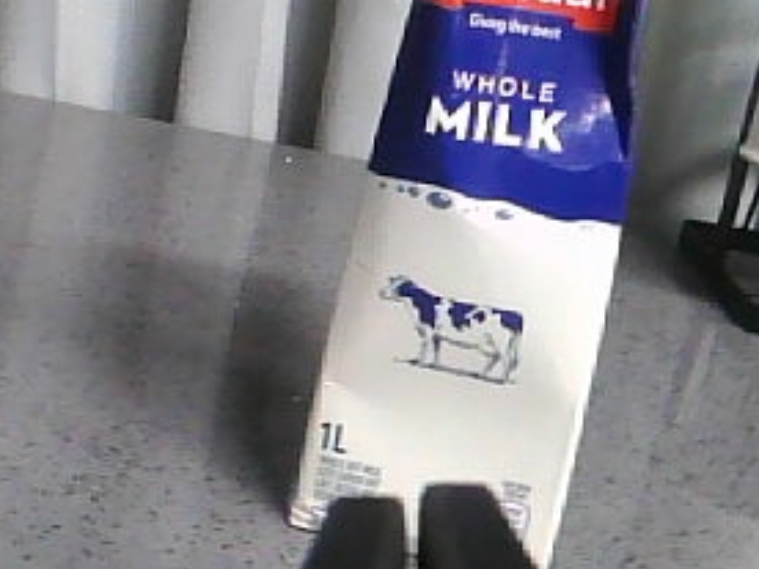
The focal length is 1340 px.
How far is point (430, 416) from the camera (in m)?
0.364
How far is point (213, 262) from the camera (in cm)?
57.6
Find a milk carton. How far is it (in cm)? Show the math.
Pixel: (468, 322)
Opposite edges: (372, 159), (622, 214)
Size in the image = √((622 − 372)² + (214 − 159)²) = 256 px
Real size ≈ 6.5 cm
Depth = focal length × real size / size in the image = 1340 × 6.5 / 256 = 34.0 cm
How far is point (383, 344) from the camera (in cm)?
35.8
